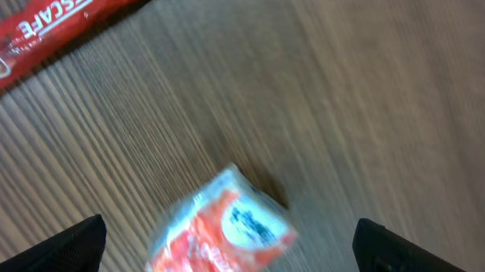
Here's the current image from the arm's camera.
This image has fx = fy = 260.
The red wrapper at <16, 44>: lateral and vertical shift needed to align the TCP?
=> 11.0 cm to the left / 5.9 cm up
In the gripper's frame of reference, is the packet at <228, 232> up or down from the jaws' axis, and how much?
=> 3.1 cm down
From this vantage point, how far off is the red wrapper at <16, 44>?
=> 13.2 cm
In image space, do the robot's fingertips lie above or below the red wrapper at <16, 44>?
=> below
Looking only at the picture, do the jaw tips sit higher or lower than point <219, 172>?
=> lower
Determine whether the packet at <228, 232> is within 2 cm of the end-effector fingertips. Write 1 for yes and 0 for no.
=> 0
